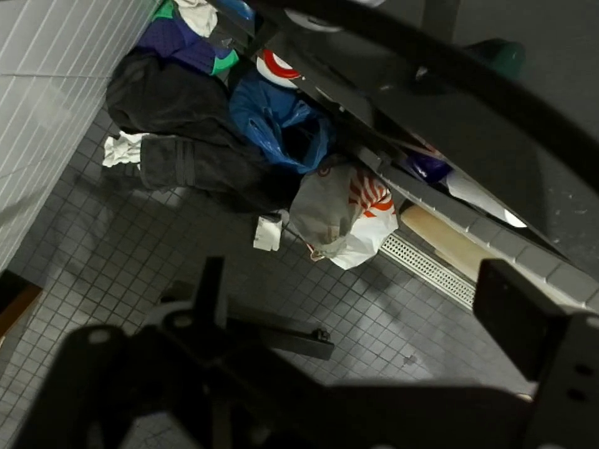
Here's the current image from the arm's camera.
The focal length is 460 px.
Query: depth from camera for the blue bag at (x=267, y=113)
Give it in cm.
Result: 114.3 cm
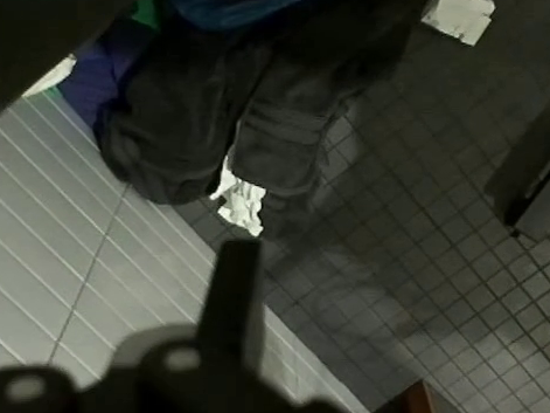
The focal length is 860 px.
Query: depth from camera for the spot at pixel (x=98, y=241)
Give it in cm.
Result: 134.1 cm
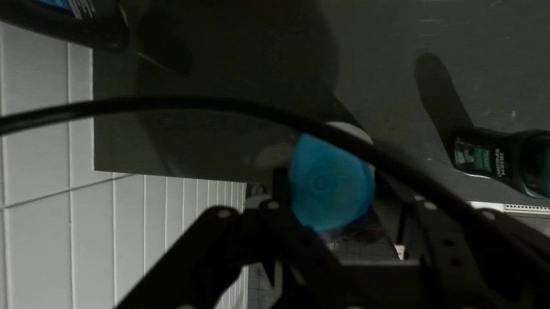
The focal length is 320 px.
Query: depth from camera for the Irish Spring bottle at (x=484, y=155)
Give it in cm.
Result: 25.8 cm
